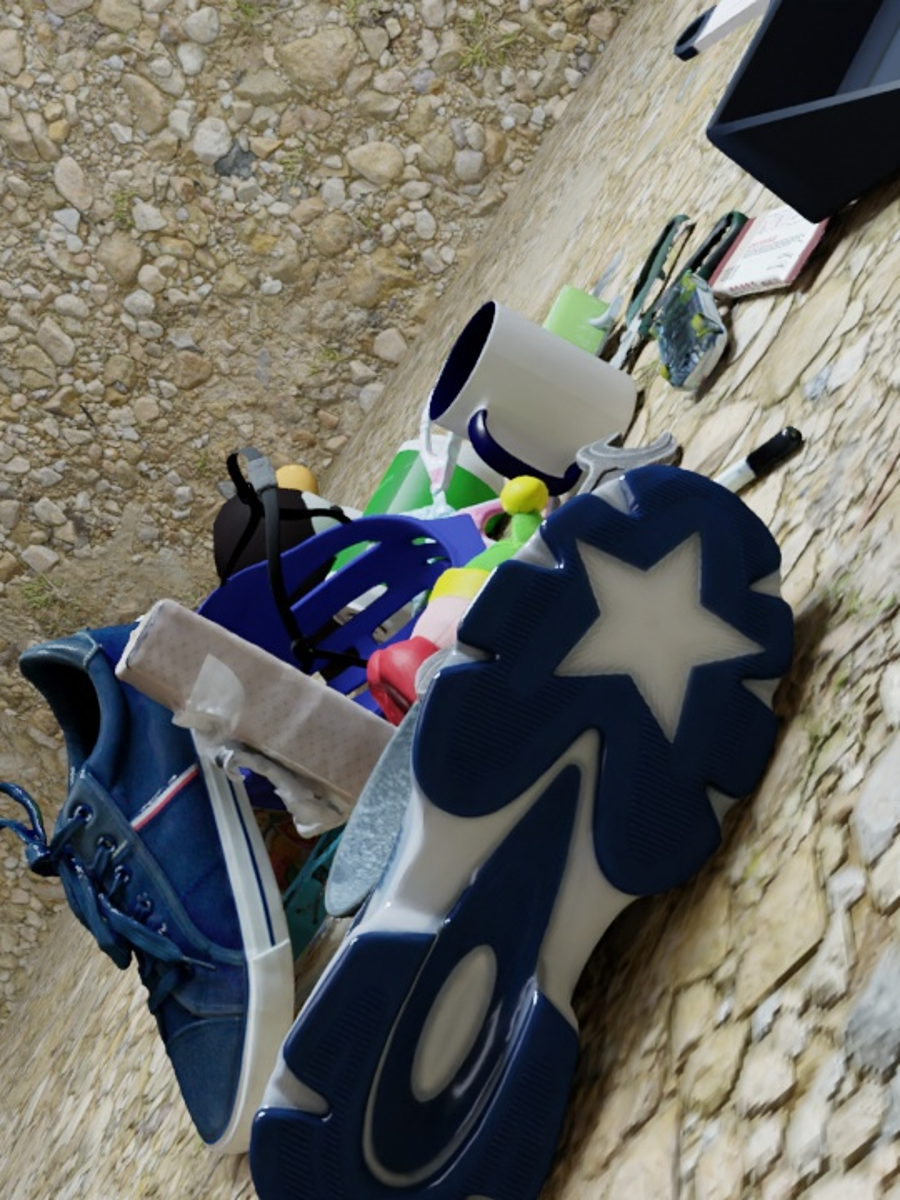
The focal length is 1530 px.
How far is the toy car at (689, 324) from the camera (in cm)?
80.2
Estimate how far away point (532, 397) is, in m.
0.847
